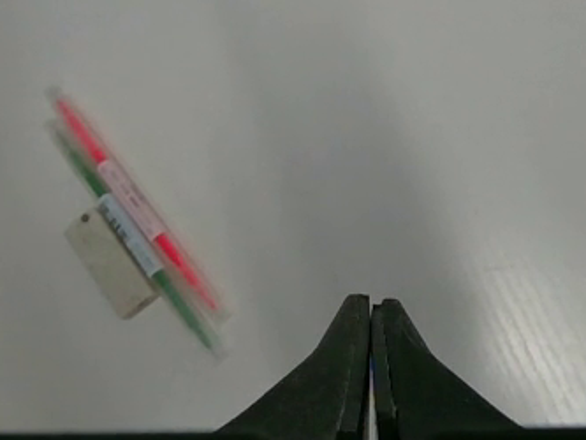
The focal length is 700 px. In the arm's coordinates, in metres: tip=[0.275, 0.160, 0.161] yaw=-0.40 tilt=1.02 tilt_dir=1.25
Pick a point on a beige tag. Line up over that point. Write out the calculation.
Beige tag: at (113, 266)
Where the gripper would land: (417, 324)
Error right in the image ≈ -0.149 m
Error up in the image ≈ 0.028 m
Image right, in the arm's axes = (cos(yaw), sin(yaw)) = (cos(-0.40), sin(-0.40)) = (0.921, -0.389)
Image up, in the arm's axes = (-sin(yaw), cos(yaw)) = (0.389, 0.921)
Move = error right * image right + error up * image up = -0.149 * (0.921, -0.389) + 0.028 * (0.389, 0.921) = (-0.126, 0.084) m
Target = tip + move = (0.275, 0.160) + (-0.126, 0.084) = (0.149, 0.244) m
Length of the move = sqrt((-0.126)^2 + 0.084^2) = 0.151 m
Lined up already (within 0.02 m)? 0.151 >= 0.02, so no
